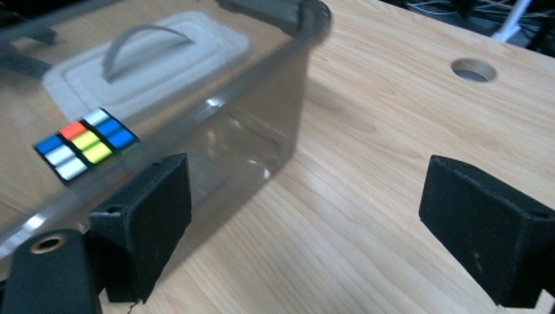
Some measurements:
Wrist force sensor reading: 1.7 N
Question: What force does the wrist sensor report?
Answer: The wrist sensor reports a force of 1.7 N.

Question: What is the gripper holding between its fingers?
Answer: The gripper is not holding anything between its fingers.

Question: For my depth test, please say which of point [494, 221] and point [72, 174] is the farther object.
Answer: point [72, 174]

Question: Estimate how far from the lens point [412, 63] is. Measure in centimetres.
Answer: 35.3 cm

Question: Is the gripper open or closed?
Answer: The gripper is open.

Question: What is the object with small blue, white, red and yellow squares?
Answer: A Rubik's cube

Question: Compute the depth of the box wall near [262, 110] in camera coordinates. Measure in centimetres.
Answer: 19.7 cm

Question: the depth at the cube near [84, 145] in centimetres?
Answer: 20.5 cm

